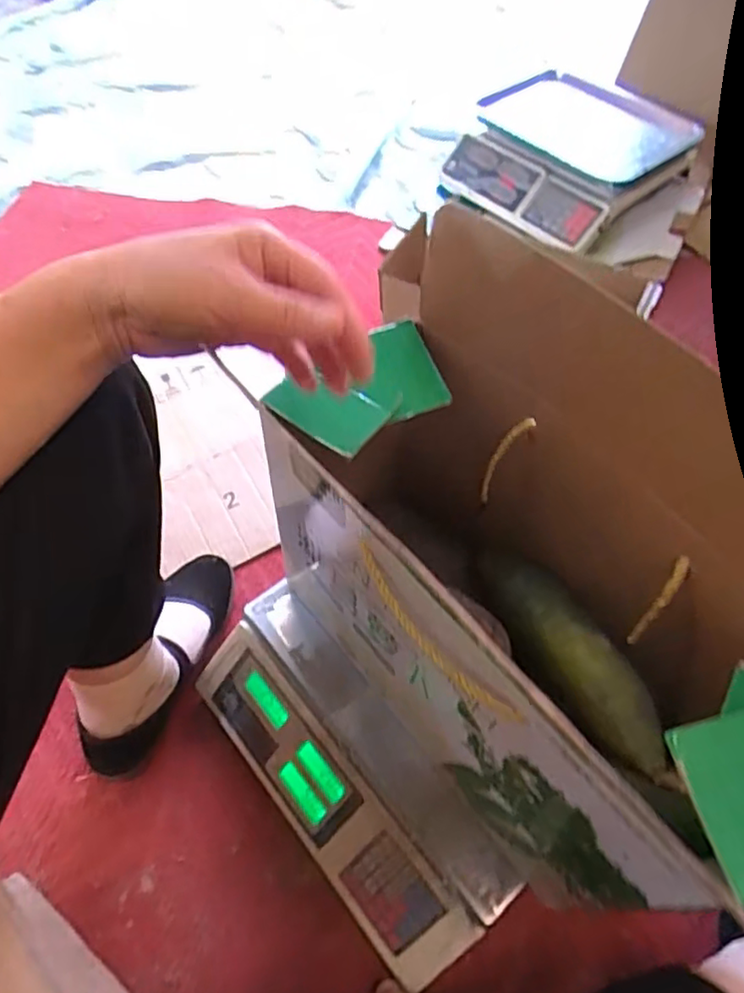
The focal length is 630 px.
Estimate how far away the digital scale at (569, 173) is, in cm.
112.4
